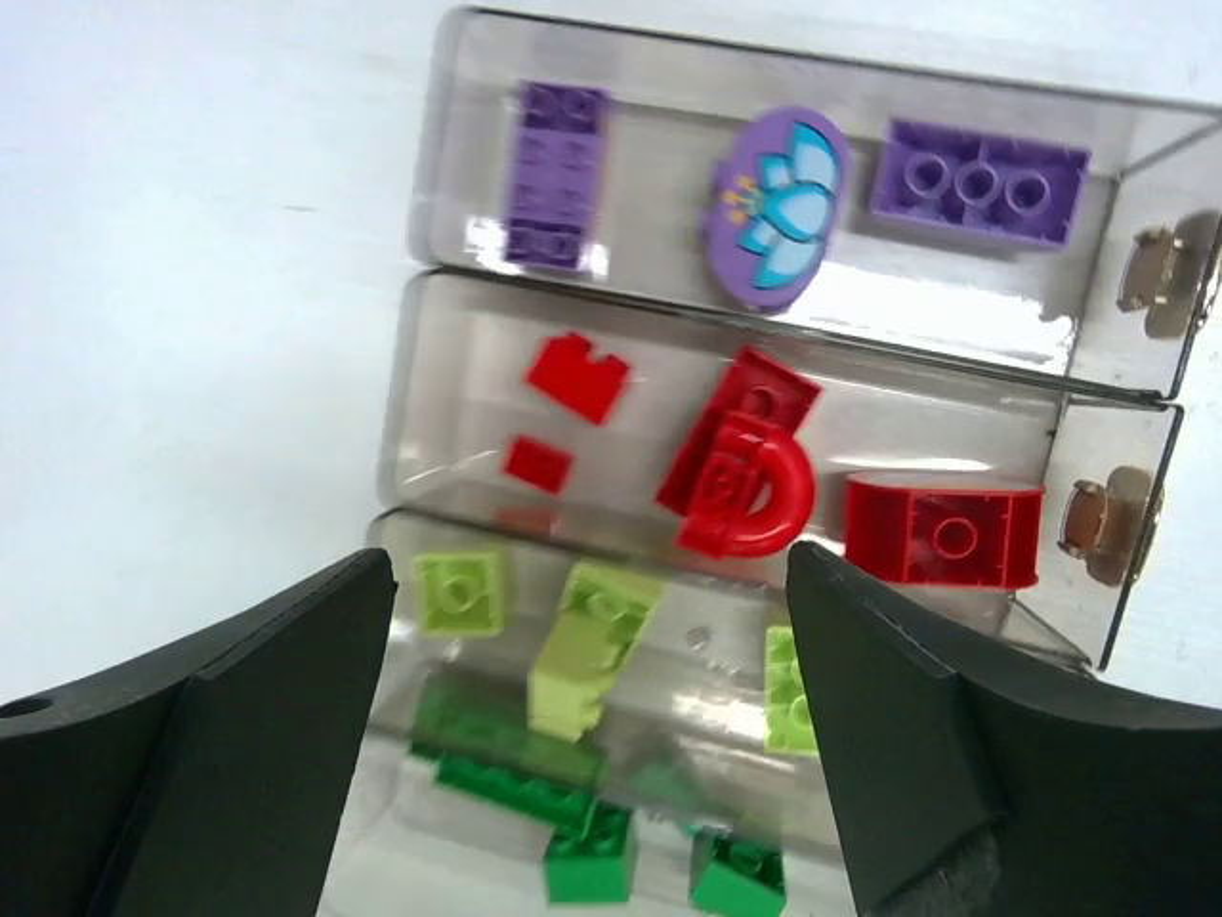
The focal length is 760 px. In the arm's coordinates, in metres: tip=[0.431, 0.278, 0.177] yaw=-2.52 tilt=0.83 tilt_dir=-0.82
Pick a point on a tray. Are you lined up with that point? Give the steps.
Tray: at (974, 300)
Where the gripper would land if it went straight down: (651, 498)
Offset right in the image ≈ 0.115 m
Offset up in the image ≈ 0.070 m
Image right, in the arm's axes = (cos(yaw), sin(yaw)) = (cos(-2.52), sin(-2.52)) = (-0.813, -0.582)
Image up, in the arm's axes = (-sin(yaw), cos(yaw)) = (0.582, -0.813)
Move = offset right × image right + offset up × image up = 0.115 × (-0.813, -0.582) + 0.070 × (0.582, -0.813) = (-0.053, -0.124) m
New position = tip + move = (0.431, 0.278) + (-0.053, -0.124) = (0.378, 0.154) m
Distance to move = √((-0.053)² + (-0.124)²) = 0.135 m
Lined up (within 0.02 m)? 0.135 ≥ 0.02, so no
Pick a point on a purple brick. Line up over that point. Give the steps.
Purple brick: at (982, 186)
Where the gripper would land if it went straight down: (651, 498)
Offset right in the image ≈ 0.111 m
Offset up in the image ≈ 0.104 m
Image right, in the arm's axes = (cos(yaw), sin(yaw)) = (cos(-2.52), sin(-2.52)) = (-0.813, -0.582)
Image up, in the arm's axes = (-sin(yaw), cos(yaw)) = (0.582, -0.813)
Move = offset right × image right + offset up × image up = 0.111 × (-0.813, -0.582) + 0.104 × (0.582, -0.813) = (-0.030, -0.149) m
New position = tip + move = (0.431, 0.278) + (-0.030, -0.149) = (0.401, 0.129) m
Distance to move = √((-0.030)² + (-0.149)²) = 0.152 m
Lined up to begin with (within 0.02 m)? 0.152 ≥ 0.02, so no
